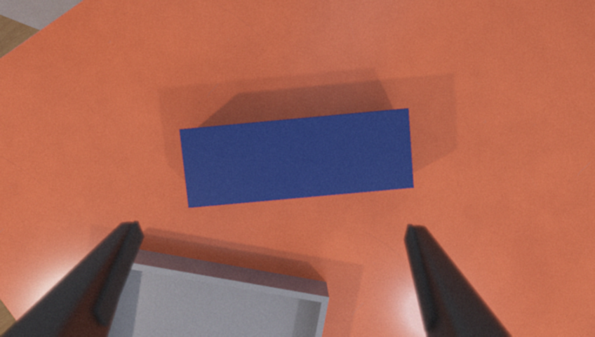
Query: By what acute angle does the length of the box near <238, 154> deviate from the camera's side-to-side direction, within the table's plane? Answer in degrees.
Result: ~5°
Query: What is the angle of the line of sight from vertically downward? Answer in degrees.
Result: ~5°
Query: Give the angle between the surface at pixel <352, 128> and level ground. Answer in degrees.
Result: ~0°
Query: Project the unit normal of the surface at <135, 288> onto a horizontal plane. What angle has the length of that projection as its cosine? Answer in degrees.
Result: ~90°
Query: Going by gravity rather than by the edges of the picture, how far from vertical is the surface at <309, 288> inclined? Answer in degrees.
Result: ~0°
